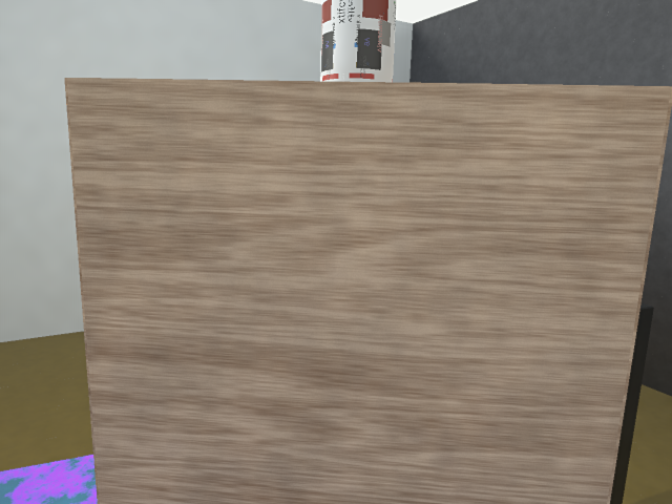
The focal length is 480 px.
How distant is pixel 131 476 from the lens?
387mm

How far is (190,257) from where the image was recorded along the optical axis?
34.8cm

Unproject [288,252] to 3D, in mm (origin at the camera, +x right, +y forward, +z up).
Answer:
(-34, 341, 0)

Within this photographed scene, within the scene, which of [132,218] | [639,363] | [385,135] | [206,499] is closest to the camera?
[385,135]

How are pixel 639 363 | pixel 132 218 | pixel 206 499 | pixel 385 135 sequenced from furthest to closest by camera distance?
pixel 639 363, pixel 206 499, pixel 132 218, pixel 385 135

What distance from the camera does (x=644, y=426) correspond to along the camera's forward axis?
2371 mm

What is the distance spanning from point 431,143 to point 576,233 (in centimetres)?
11.5

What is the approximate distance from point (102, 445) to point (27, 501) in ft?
1.112

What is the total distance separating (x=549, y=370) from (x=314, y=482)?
0.198 metres

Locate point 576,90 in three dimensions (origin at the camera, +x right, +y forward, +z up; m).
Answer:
(0.154, 0.304, 0.103)

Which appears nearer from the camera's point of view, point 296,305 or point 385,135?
point 385,135

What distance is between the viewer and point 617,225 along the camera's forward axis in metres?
0.317

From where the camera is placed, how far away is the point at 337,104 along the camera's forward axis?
12.53 inches

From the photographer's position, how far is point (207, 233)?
1.126 feet

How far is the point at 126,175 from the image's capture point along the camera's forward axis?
0.340 metres

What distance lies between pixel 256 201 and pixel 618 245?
0.813 ft

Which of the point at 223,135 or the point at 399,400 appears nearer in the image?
the point at 223,135

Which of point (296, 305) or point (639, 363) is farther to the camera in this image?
point (639, 363)

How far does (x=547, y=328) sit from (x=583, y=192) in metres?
0.096

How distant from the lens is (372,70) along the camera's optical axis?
1.404ft

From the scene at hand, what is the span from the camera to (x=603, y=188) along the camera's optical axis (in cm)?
31.3

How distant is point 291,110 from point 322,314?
14.4 cm

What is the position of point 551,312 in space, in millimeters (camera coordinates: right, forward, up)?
(150, 332, -42)
